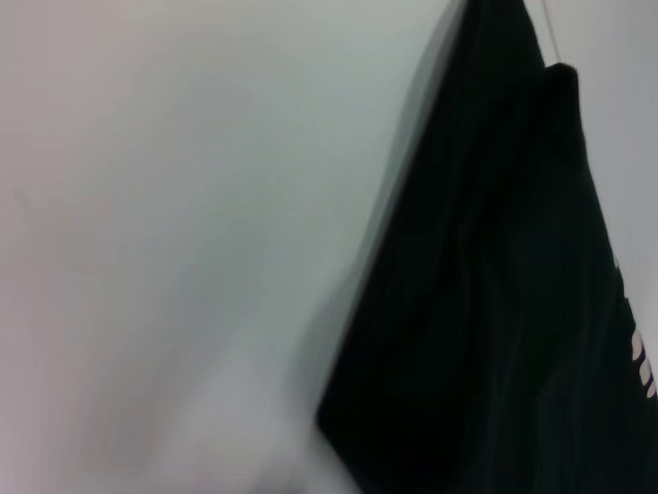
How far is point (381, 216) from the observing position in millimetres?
221

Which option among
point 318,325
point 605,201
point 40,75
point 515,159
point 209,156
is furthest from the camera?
point 605,201

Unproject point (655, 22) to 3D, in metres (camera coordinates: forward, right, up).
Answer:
(0.512, 0.260, 0.179)

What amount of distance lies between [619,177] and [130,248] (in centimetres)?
40.2

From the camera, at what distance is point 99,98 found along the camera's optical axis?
135 millimetres

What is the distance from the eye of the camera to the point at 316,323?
0.639 ft

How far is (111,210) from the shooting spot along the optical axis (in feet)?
0.455

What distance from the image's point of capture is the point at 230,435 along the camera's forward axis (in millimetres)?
168

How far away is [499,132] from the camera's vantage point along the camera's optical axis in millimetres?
271

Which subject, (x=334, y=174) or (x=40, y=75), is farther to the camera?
(x=334, y=174)

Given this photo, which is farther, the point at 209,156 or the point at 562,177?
the point at 562,177

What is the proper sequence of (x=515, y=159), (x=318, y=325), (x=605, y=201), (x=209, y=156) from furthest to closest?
(x=605, y=201) → (x=515, y=159) → (x=318, y=325) → (x=209, y=156)

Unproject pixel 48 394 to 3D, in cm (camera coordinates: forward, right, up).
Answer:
(12.9, -5.7, -3.0)

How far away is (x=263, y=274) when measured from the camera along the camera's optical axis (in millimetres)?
176

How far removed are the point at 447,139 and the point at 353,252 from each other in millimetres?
71

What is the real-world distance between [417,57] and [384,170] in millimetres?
48

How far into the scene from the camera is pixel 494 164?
0.873ft

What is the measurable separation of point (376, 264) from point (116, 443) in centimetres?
10.8

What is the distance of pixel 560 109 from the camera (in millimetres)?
294

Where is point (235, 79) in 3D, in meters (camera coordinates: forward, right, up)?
(0.165, -0.024, 0.044)

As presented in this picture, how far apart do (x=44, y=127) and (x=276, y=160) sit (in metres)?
0.066

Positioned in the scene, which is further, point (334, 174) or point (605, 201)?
point (605, 201)
